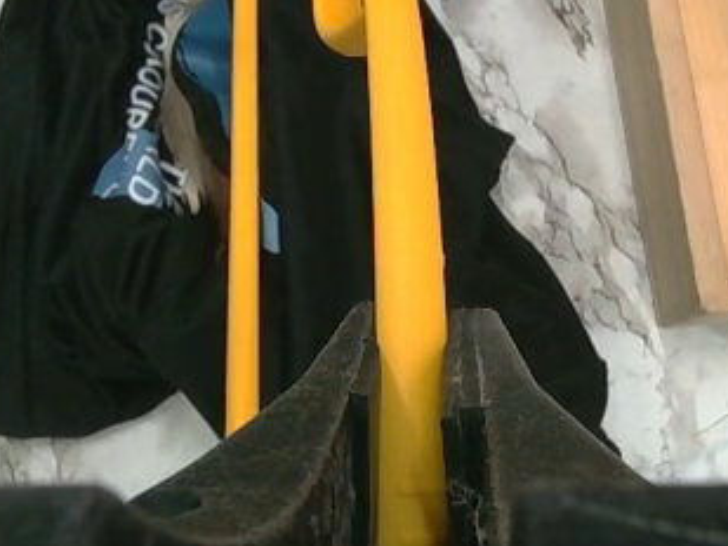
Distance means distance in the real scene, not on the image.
Say how far the spot at column 380, row 158 is from the spot at column 239, row 490. Answer in a sentence. The distance of the spot at column 380, row 158 from the spot at column 239, row 490 is about 6.4 cm.
What is the Euclidean distance between the spot at column 637, row 102 and the spot at column 81, row 365? Answer in a sentence. The spot at column 81, row 365 lies at a distance from the spot at column 637, row 102 of about 28.2 cm.
How far into the scene is the spot at column 380, row 158, counting from the camera? Answer in a sentence. Measured from the camera, the spot at column 380, row 158 is 13.3 cm away.
What's the depth to the spot at column 239, row 490? Answer in a sentence. Looking through the camera, the spot at column 239, row 490 is about 8.1 cm away.
Camera-wise, the spot at column 434, row 471 or the spot at column 585, row 107, which is closer? Answer in a sentence. Weighing the spot at column 434, row 471 against the spot at column 585, row 107 for camera distance, the nearer is the spot at column 434, row 471.
Range to the spot at column 345, row 187? Answer in a sentence. By my estimate, the spot at column 345, row 187 is 39.9 cm from the camera.
Where along the depth axis is the spot at column 81, row 365, counting from the camera? Answer in a sentence. The spot at column 81, row 365 lies at roughly 40.3 cm from the camera.
